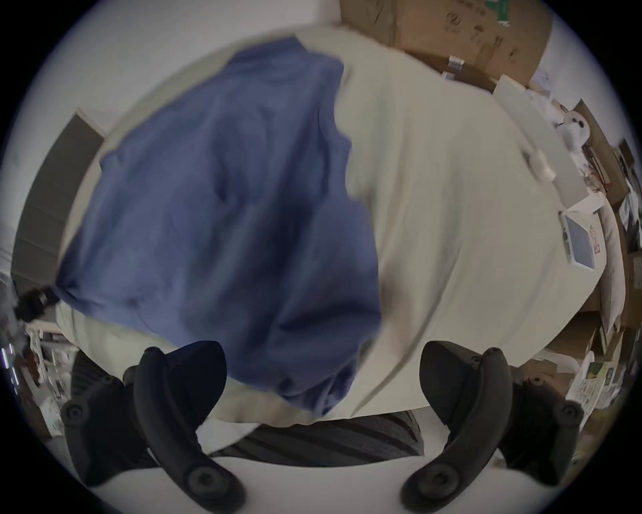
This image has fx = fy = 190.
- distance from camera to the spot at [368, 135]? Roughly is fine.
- That's 0.13m.
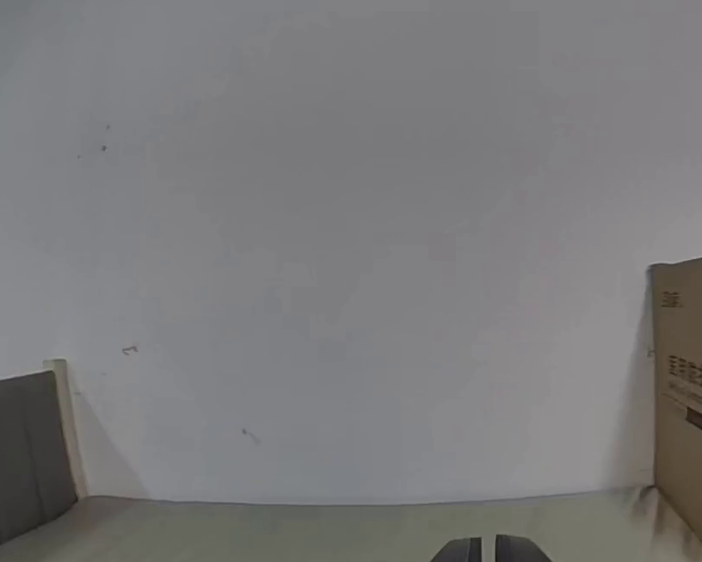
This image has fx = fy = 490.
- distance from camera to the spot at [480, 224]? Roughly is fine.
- That's 1.00m.
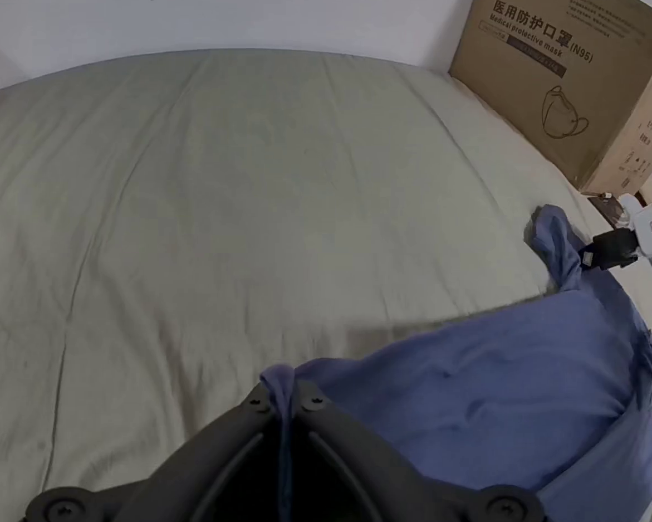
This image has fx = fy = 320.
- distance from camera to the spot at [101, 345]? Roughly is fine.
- That's 0.19m.
